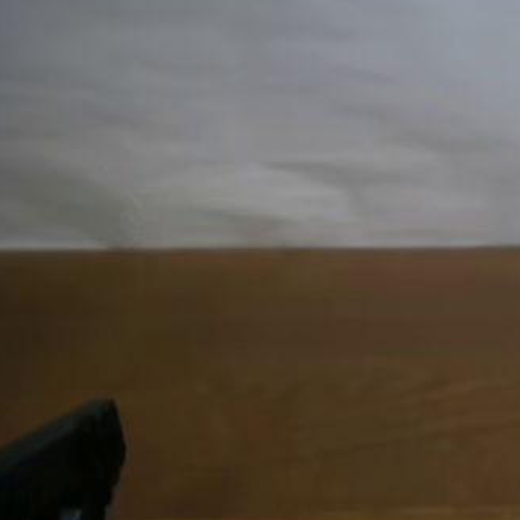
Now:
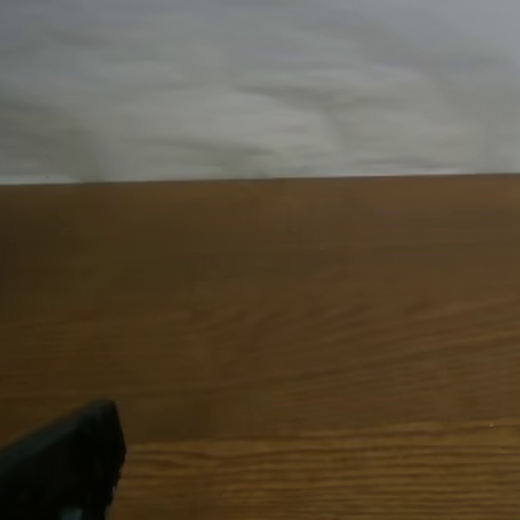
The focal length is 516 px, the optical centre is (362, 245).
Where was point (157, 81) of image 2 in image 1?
[187, 156]
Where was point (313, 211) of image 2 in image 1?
[330, 282]
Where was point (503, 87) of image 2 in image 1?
[514, 166]
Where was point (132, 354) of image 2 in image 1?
[154, 426]
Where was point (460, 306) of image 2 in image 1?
[475, 384]
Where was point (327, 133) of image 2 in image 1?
[345, 206]
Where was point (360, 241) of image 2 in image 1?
[376, 314]
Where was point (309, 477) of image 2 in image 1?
out of view
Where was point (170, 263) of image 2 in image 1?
[192, 333]
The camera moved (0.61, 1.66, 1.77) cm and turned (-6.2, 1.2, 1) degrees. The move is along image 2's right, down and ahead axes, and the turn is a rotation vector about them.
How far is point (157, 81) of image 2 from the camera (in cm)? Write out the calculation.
In image 1: (187, 156)
Lens distortion: small
With the camera's turn undone = (187, 156) rotated by (6.2, -1.2, -1) degrees = (168, 100)
Parallax in y = 100 - 81 = 19 px
Pixels from centre = 100 - 245 = -145 px
Depth = (focal length · move down - pixels from centre · move ahead) / parallax = (516 · 1.66 - (-145) · 1.77) / 19 = (856.56 - (-256.65)) / 19 = 1113.21 / 19 = 58.6 cm
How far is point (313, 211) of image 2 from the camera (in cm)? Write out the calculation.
In image 1: (330, 282)
Lens distortion: small
With the camera's turn undone = (330, 282) rotated by (6.2, -1.2, -1) degrees = (319, 227)
Parallax in y = 227 - 211 = 16 px
Pixels from centre = 227 - 245 = -18 px
Depth = (focal length · move down - pixels from centre · move ahead) / parallax = (516 · 1.66 - (-18) · 1.77) / 16 = (856.56 - (-31.86)) / 16 = 888.42 / 16 = 55.5 cm
